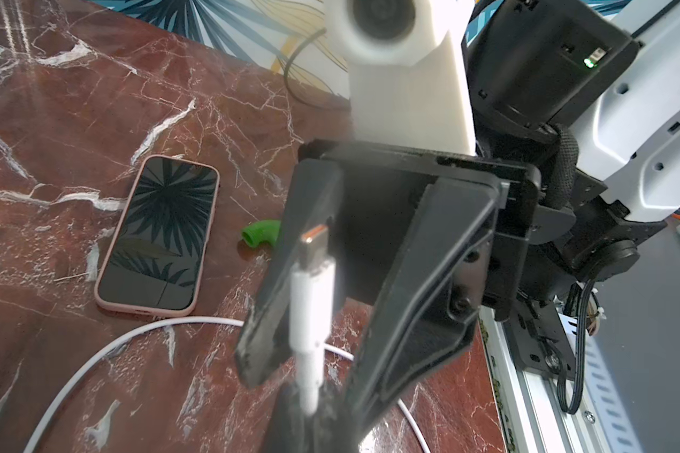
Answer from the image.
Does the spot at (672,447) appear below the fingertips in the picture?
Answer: yes
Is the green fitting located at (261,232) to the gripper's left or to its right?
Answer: left
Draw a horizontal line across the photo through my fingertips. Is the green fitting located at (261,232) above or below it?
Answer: above
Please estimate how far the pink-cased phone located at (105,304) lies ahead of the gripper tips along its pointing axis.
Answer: about 13.7 centimetres
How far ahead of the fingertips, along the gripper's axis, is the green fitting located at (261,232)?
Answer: about 22.1 centimetres
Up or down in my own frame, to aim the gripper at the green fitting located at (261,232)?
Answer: down
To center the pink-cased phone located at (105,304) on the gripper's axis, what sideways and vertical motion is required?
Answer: left 14.6 centimetres; down 9.9 centimetres
